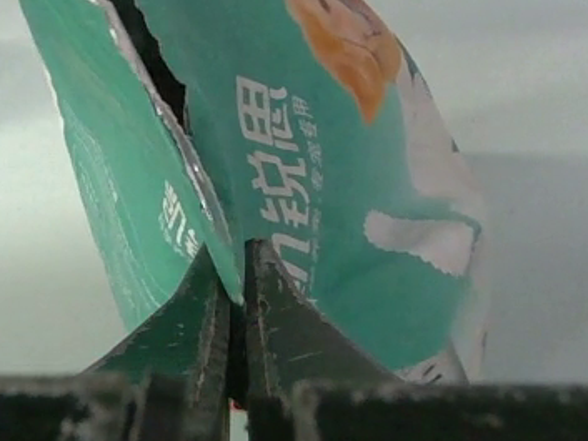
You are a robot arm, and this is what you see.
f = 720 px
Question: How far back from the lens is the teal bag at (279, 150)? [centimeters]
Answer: 17.2 centimeters.

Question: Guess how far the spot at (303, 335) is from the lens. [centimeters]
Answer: 9.4 centimeters.

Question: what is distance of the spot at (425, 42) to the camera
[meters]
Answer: 0.566 meters.

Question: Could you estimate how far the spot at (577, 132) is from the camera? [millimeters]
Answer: 526 millimeters.

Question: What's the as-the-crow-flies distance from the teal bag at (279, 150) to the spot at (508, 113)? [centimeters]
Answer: 40.2 centimeters.

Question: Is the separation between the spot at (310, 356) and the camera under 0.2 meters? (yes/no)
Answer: Yes.

